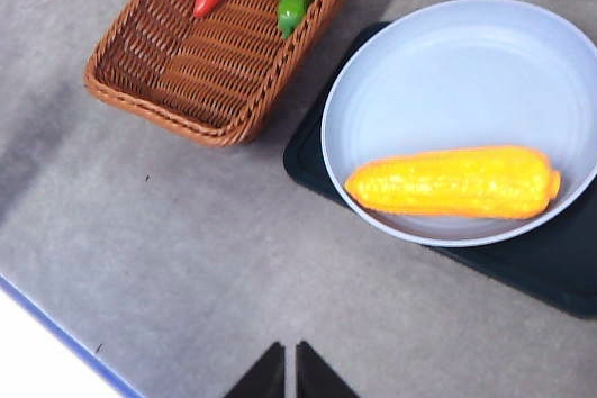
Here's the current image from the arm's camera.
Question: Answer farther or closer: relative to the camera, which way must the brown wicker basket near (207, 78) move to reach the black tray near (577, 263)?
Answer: closer

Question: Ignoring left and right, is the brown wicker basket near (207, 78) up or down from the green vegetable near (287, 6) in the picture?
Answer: down

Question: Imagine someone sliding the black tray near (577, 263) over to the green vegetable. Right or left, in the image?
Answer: left

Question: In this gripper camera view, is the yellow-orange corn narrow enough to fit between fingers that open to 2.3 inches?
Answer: yep

